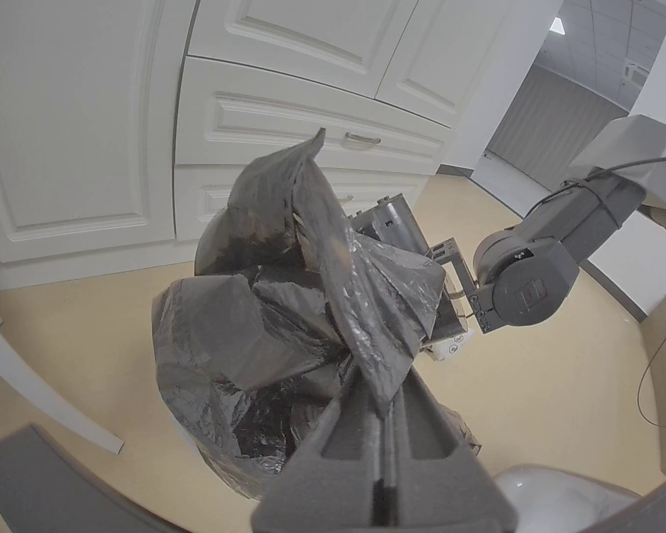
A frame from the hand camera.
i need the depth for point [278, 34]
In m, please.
Its depth is about 0.321 m.
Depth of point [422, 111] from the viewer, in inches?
23.5 in or so.
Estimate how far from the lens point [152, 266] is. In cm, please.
Looks like 54.9 cm.
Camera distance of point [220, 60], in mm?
I'd estimate 315 mm.
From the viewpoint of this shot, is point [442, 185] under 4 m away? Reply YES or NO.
YES
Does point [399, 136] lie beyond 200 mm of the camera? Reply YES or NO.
YES
